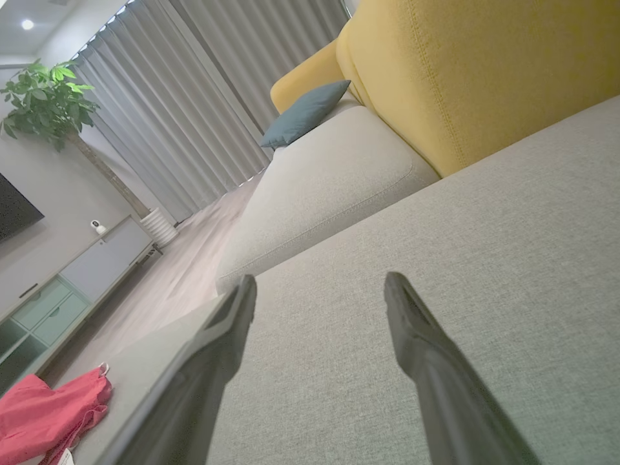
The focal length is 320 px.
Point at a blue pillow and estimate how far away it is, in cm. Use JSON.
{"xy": [299, 120], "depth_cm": 162.7}
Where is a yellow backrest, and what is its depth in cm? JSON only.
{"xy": [471, 72], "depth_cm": 45.7}
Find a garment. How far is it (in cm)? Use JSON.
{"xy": [41, 417], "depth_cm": 42.9}
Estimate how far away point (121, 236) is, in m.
2.852
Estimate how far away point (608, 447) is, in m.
0.141
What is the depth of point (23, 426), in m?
0.418
